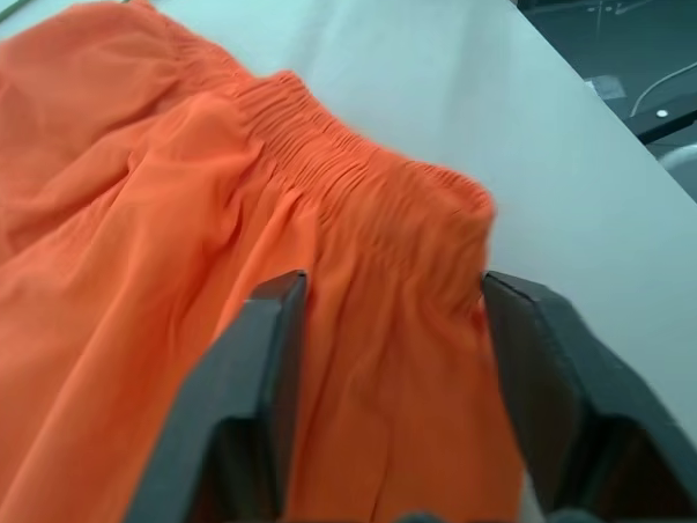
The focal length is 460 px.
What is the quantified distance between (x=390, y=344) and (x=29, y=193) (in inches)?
5.14

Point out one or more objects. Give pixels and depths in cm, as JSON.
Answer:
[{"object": "gathered elastic waistband", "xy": [350, 159], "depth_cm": 12.4}]

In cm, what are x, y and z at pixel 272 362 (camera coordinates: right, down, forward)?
(-1.1, 1.5, 6.7)

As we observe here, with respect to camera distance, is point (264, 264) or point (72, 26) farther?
point (72, 26)

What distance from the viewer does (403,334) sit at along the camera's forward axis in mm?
106

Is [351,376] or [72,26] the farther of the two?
[72,26]

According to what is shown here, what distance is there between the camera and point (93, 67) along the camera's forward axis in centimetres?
17.1

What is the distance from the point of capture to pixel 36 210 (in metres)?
0.14

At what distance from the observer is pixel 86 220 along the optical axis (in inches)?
5.40

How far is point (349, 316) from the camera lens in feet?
0.35

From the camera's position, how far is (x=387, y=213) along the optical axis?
0.354ft

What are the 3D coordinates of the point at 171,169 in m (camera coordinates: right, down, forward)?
(-0.049, -0.025, 0.126)

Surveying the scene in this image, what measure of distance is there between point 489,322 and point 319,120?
0.08 metres

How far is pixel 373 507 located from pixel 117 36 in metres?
0.19

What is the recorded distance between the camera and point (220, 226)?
12.5 cm

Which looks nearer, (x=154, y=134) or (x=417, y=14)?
(x=154, y=134)

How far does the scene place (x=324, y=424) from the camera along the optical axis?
98 mm

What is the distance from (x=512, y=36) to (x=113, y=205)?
0.613 feet
